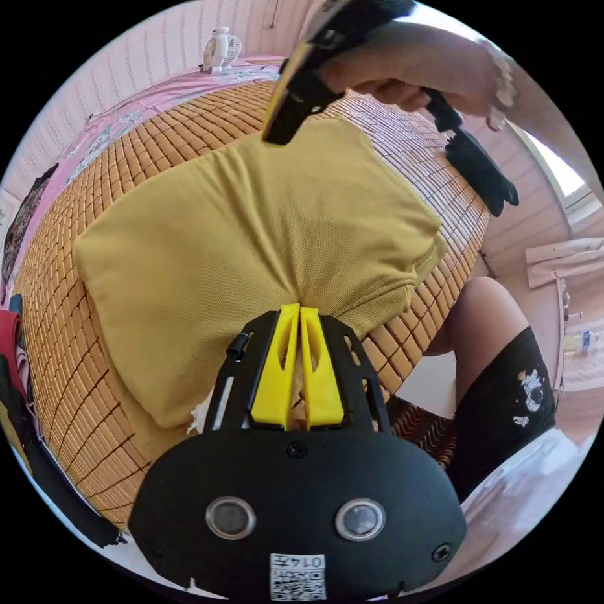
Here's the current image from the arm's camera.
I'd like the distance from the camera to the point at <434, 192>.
~28.0 centimeters.
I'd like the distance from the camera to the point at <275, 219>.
~16.1 centimeters.
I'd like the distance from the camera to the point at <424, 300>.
~21.3 centimeters.
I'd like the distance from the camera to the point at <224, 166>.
~15.9 centimeters.
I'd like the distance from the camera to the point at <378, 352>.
~18.6 centimeters.
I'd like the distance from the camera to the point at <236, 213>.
~15.7 centimeters.
